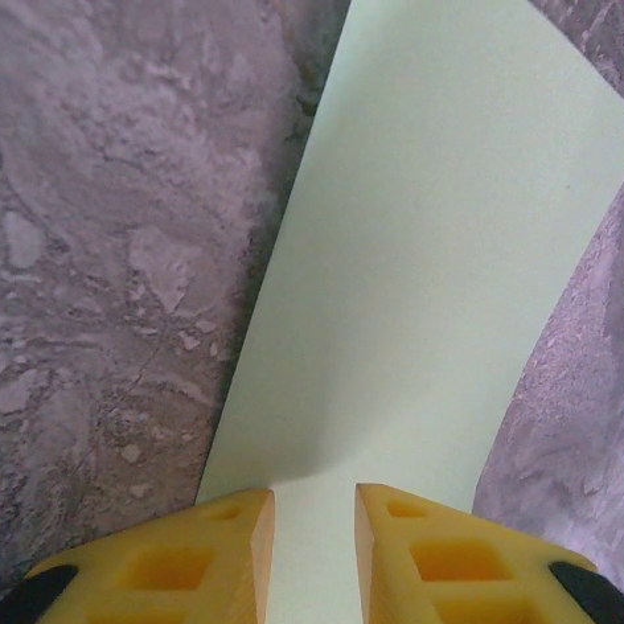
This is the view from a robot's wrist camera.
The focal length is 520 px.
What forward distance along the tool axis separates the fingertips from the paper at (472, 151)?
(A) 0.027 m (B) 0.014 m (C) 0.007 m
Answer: A
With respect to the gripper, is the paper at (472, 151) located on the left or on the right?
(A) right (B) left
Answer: A
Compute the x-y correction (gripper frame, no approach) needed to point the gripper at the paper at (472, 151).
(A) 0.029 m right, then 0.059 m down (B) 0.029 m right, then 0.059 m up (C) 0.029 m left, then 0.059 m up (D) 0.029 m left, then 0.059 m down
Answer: B
